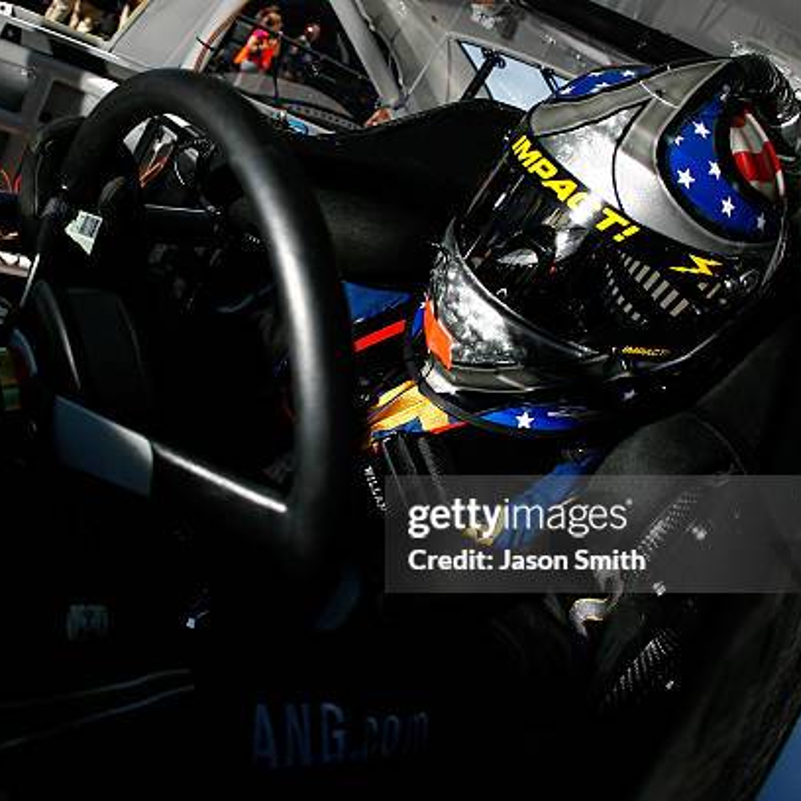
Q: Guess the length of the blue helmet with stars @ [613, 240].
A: approximately 0.376 meters
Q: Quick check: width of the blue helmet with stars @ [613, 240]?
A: approximately 0.234 meters
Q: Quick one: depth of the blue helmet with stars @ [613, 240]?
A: approximately 1.105 meters
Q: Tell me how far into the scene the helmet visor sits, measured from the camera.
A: approximately 1.114 meters
